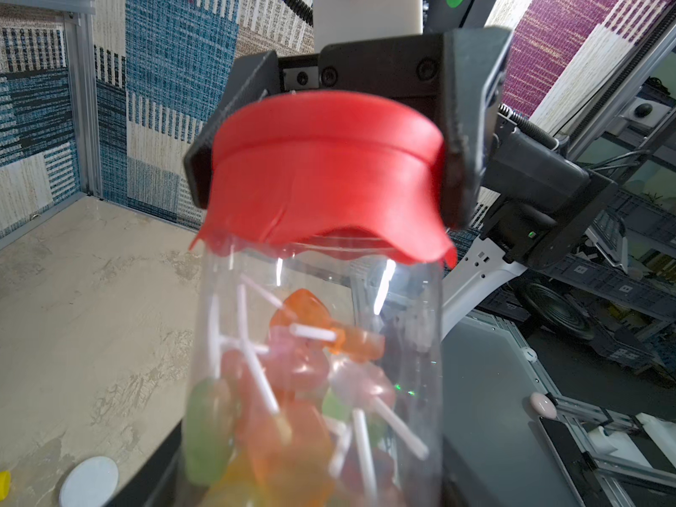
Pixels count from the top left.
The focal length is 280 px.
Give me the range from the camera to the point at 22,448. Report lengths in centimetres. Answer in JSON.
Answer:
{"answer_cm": 29.9}
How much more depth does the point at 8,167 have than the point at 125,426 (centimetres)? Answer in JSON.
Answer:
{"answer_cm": 10.0}
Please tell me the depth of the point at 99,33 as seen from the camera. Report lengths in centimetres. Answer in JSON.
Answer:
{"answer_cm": 50.4}
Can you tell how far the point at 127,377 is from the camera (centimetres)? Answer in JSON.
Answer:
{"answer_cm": 39.6}
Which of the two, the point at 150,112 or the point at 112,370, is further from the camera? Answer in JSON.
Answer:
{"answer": "point at 150,112"}
